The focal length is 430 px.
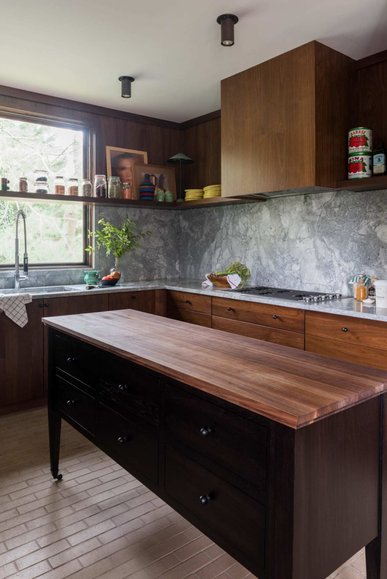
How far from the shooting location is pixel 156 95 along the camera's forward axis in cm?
401

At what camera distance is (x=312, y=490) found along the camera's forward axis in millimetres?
1163

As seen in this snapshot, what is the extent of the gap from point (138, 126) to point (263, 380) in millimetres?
3969

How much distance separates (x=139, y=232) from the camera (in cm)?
478

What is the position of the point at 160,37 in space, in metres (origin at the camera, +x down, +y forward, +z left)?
(-1.67, 2.89, 0.22)

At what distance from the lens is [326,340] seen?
2838 mm

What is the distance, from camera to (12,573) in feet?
5.60

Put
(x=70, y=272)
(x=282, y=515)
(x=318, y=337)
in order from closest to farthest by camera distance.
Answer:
1. (x=282, y=515)
2. (x=318, y=337)
3. (x=70, y=272)

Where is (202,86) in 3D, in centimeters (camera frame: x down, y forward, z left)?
(-176, 377, -8)

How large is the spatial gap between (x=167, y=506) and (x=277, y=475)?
124 centimetres

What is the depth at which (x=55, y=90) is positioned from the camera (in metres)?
3.87

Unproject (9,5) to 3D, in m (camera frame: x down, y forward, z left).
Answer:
(-1.64, 2.51, 1.06)

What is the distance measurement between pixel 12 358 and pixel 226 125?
2545mm

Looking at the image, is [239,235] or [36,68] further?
[239,235]

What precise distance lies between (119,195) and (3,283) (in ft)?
4.56

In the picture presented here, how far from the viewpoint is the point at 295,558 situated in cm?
112

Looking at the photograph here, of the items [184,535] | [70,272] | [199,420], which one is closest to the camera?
[199,420]

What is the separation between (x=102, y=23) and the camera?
271 cm

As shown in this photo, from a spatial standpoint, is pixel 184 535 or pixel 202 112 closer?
pixel 184 535

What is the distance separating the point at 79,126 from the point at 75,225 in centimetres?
98

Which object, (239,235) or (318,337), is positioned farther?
(239,235)

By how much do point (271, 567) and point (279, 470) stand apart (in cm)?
28

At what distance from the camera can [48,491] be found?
231cm
